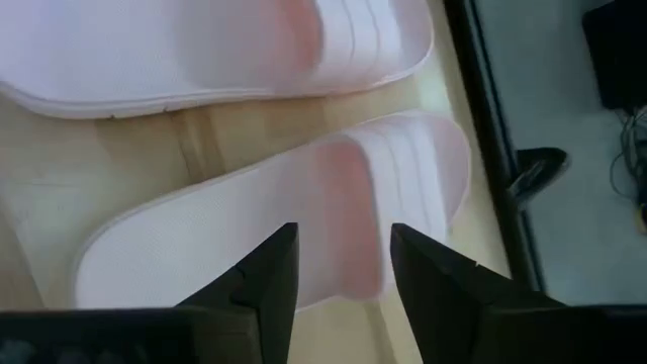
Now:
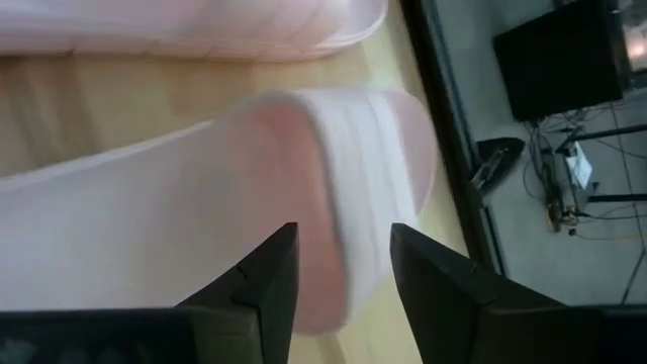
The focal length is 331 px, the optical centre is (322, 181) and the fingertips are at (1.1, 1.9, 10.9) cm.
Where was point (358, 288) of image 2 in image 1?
[388, 276]
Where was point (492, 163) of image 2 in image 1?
[533, 171]
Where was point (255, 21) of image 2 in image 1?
[329, 78]
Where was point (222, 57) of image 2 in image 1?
[304, 96]
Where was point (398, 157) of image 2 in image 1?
[432, 172]
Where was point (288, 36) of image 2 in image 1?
[353, 82]
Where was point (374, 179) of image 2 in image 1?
[410, 193]
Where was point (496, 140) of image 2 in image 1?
[537, 149]
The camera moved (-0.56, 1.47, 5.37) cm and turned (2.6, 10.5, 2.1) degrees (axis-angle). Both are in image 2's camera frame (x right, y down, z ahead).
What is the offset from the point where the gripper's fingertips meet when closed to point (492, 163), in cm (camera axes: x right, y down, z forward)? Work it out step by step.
In image 1: (533, 171)
Lens distortion: small
Without the rotation = (533, 171) rotated by (-2.6, -10.5, -2.1) degrees = (456, 180)
Disparity in x = 456 - 492 = -36 px
Pixels from centre = 456 - 322 = 134 px
Depth = (focal length * move right - pixels from centre * move ahead) / disparity = (331 * (-0.56) - 134 * 5.37) / (-36) = (-185.36 - 719.58) / (-36) = -904.94 / (-36) = 25.1 cm
Right of the camera ≈ 13.1 cm
Down from the camera ≈ -1.4 cm
From the fingertips = (right, down, depth) - fingertips = (13.1, -1.4, 25.1) - (1.1, 1.9, 10.9) = (12.0, -3.3, 14.2) cm
Would closing now pinch that exact spot? no
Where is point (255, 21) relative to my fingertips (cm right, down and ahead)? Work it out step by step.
In image 1: (329, 78)
Lens distortion: small
Without the rotation = (329, 78) rotated by (-2.6, -10.5, -2.1) degrees = (265, 94)
Disparity in y = 94 - 21 = 73 px
Pixels from centre = 94 - 181 = -87 px
Depth = (focal length * move down - pixels from centre * move ahead) / disparity = (331 * 1.47 - (-87) * 5.37) / 73 = (486.57 - (-467.19)) / 73 = 953.76 / 73 = 13.1 cm
Right of the camera = (x - centre x) * depth / focal length = (255 - 322) * 13.1 / 331 = -2.7 cm
Down from the camera = (y - centre y) * depth / focal length = (21 - 181) * 13.1 / 331 = -6.3 cm
From the fingertips = (right, down, depth) - fingertips = (-2.7, -6.3, 13.1) - (1.1, 1.9, 10.9) = (-3.8, -8.2, 2.2) cm
Would closing now pinch that exact spot? no
